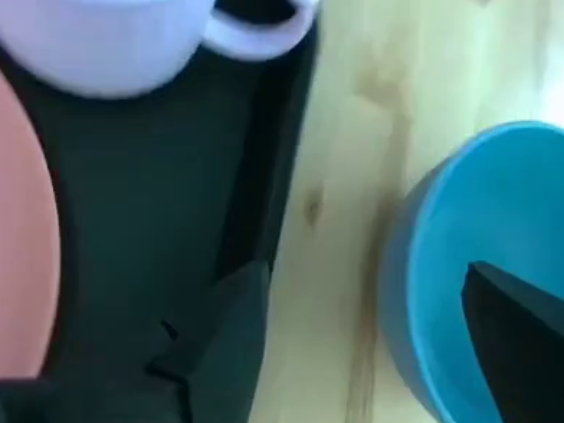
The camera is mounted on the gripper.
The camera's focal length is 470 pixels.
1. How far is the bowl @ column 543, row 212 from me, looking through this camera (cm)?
Approximately 25.6 cm.
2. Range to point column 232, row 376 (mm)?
Approximately 80 mm.
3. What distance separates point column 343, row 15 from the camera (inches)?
Approximately 10.0 in.
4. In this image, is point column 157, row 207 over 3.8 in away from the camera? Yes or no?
Yes.
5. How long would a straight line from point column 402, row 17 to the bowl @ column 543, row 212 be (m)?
Approximately 0.140 m.
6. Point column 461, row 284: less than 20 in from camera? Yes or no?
Yes.
